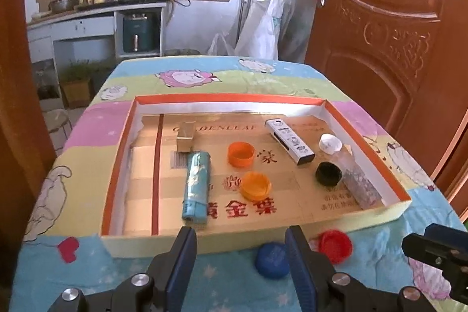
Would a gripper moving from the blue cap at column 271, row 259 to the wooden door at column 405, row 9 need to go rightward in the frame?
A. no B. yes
B
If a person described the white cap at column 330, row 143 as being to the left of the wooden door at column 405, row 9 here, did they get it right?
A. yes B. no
A
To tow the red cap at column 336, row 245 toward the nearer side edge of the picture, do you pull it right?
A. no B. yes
B
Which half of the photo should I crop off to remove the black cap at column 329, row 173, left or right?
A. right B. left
A
